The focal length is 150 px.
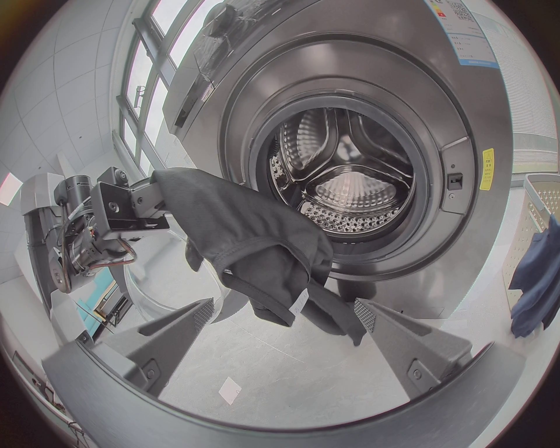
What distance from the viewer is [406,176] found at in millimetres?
387

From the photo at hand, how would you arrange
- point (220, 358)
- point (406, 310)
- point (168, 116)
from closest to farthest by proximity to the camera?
point (168, 116) < point (406, 310) < point (220, 358)

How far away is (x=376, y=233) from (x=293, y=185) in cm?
39.1

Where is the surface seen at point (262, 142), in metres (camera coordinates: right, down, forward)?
(-0.031, -0.135, 0.232)

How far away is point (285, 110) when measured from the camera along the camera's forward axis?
18.0 centimetres

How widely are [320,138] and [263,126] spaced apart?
1.054 feet

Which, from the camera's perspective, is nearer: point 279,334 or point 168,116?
point 168,116

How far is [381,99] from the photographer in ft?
0.397

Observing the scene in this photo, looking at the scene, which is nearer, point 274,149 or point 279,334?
point 274,149

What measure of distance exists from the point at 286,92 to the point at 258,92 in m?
0.045

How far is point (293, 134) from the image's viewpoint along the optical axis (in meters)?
0.497

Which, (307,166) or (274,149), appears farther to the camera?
(307,166)

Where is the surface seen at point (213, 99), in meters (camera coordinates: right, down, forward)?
(-0.118, -0.219, 0.206)

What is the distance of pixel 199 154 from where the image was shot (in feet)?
1.073

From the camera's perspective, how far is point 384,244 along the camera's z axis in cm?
25.8

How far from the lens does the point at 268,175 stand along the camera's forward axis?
1.161 ft

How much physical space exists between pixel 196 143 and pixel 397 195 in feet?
2.049

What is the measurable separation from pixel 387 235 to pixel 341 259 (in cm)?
11.3

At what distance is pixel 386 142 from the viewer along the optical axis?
14.05 inches

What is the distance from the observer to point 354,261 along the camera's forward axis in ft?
1.023

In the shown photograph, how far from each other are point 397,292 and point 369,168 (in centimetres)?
37.5

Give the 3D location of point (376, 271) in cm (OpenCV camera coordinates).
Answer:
(21.8, 10.8, 29.9)

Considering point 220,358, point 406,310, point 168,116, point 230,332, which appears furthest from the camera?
point 230,332
